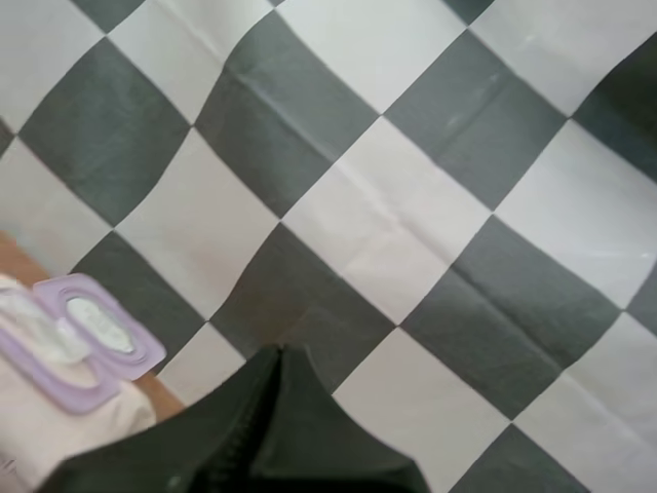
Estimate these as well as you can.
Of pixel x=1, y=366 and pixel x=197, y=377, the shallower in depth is pixel x=1, y=366.
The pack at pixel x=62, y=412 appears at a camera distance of 0.23m.
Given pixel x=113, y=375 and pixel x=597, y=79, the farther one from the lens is pixel x=597, y=79.
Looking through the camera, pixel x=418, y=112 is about 0.42m away.
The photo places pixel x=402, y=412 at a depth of 0.41m.
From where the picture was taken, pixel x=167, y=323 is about 0.46m away.
